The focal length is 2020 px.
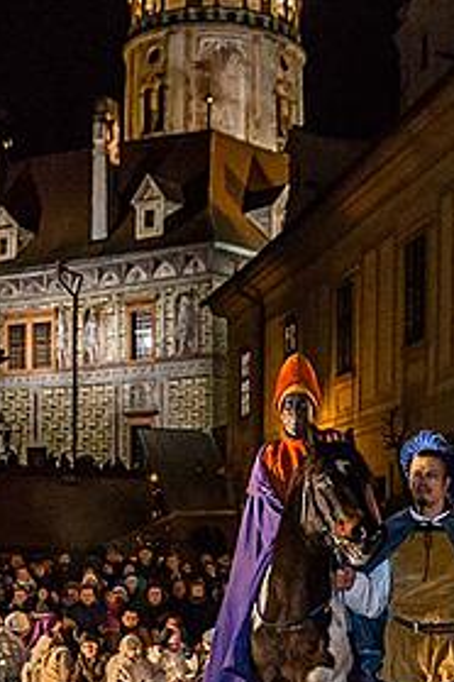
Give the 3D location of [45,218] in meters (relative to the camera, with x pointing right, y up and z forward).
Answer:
(-6.93, 4.65, 77.24)

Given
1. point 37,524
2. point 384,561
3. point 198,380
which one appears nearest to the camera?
point 384,561

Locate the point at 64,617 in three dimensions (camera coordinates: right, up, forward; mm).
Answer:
(-1989, -3380, 25198)

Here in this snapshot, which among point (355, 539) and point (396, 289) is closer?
point (355, 539)

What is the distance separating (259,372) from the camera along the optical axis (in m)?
44.3

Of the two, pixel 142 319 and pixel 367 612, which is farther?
pixel 142 319

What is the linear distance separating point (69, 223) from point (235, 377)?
99.1 ft

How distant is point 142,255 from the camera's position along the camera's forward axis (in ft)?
236

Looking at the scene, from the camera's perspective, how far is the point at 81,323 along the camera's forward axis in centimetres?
7321

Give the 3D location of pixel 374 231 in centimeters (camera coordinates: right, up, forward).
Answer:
(249, 185, 3401)

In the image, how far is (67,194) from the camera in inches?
3055

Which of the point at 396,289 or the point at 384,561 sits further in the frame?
the point at 396,289

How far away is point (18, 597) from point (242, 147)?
5097cm

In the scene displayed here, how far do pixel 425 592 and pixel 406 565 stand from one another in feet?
0.59

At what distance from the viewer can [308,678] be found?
10077mm

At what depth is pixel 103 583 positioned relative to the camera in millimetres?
28633

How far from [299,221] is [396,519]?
96.0 feet

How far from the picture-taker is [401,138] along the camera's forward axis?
3064cm

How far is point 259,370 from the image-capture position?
44340mm

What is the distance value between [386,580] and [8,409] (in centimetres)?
6492

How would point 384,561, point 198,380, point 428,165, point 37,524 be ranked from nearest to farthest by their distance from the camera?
1. point 384,561
2. point 428,165
3. point 37,524
4. point 198,380

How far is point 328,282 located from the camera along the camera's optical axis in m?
37.5

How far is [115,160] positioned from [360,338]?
144ft
